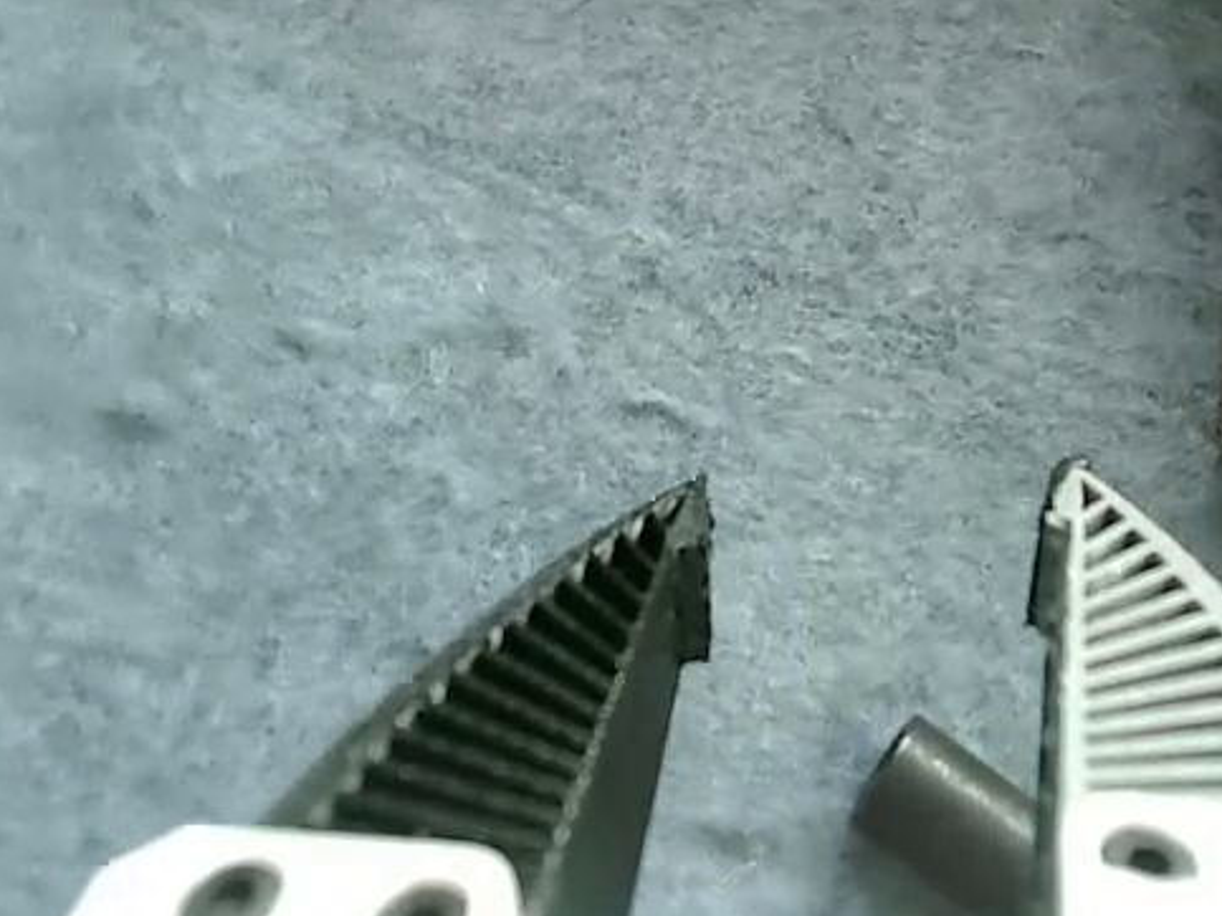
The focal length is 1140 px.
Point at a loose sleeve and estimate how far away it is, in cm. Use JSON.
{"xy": [939, 808], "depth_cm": 15.7}
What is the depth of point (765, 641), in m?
0.182
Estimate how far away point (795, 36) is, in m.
0.250
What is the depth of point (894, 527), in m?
0.194
